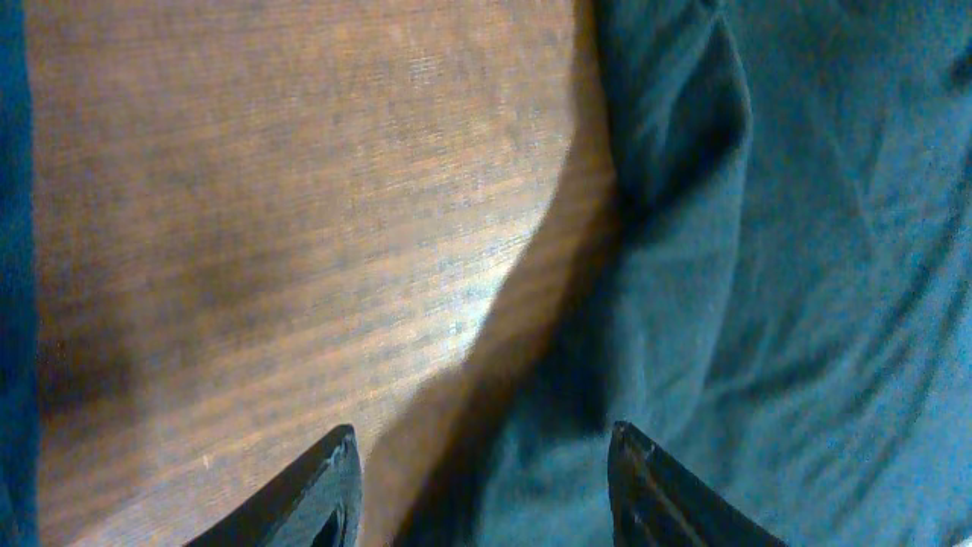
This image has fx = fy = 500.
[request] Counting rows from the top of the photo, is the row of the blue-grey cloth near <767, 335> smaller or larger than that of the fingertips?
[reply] smaller
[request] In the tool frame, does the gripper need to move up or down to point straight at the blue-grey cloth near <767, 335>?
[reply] down
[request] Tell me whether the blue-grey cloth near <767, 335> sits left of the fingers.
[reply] no
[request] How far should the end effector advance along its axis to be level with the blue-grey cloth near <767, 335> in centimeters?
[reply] ~10.6 cm
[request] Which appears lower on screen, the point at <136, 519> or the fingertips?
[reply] the point at <136, 519>
